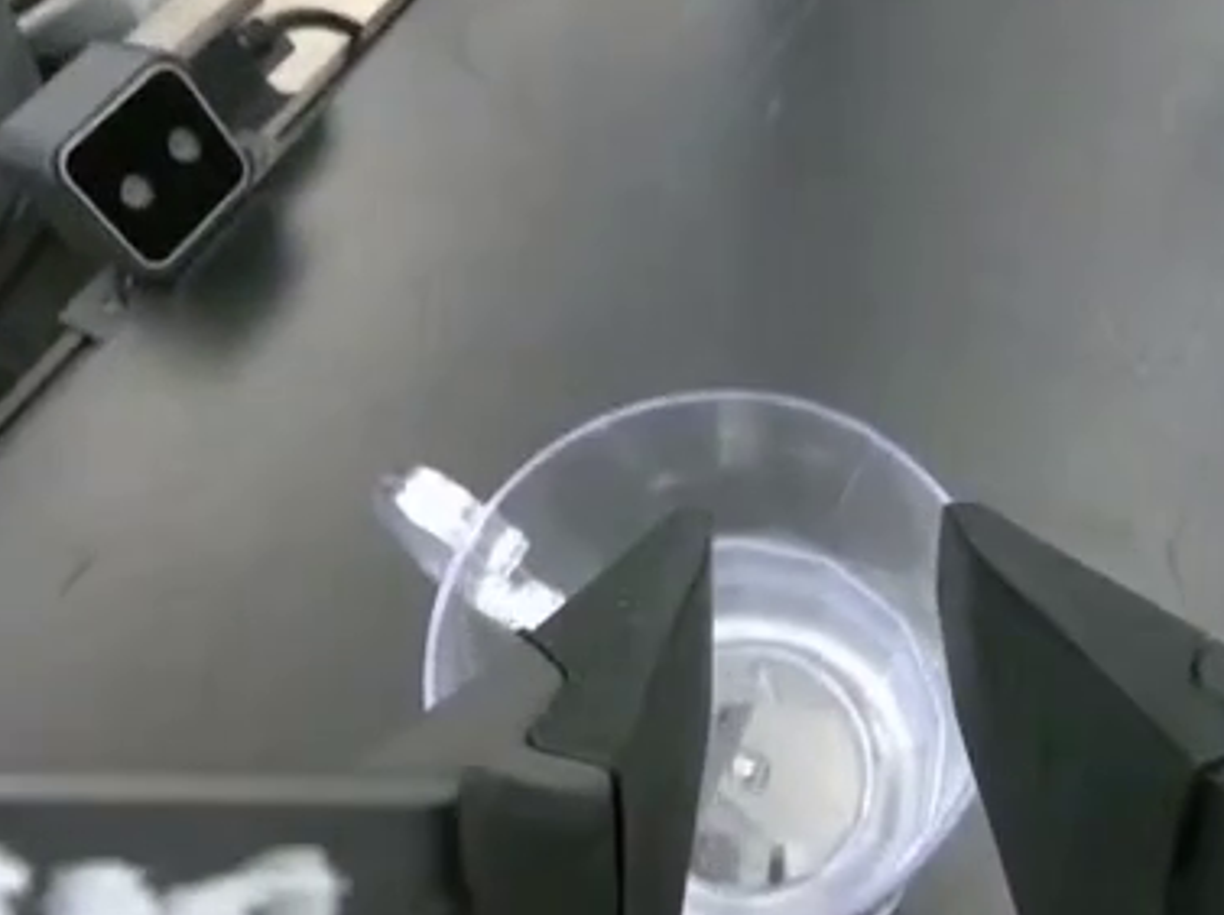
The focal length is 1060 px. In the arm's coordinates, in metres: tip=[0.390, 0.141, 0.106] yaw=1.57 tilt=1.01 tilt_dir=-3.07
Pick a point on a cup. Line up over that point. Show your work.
Cup: pixel (836, 770)
Spot straight below the gripper: (851, 805)
Error right in the picture ≈ -0.002 m
Error up in the picture ≈ 0.006 m
Picture right, in the arm's axes = (cos(yaw), sin(yaw)) = (cos(1.57), sin(1.57)) = (0.001, 1.000)
Picture up, in the arm's axes = (-sin(yaw), cos(yaw)) = (-1.000, 0.001)
Move = error right * picture right + error up * picture up = -0.002 * (0.001, 1.000) + 0.006 * (-1.000, 0.001) = (-0.006, -0.002) m
Target = tip + move = (0.390, 0.141) + (-0.006, -0.002) = (0.384, 0.139) m
Distance to move = sqrt((-0.006)^2 + (-0.002)^2) = 0.006 m
Lined up before moving (within 0.02 m)? 0.006 < 0.02, so yes
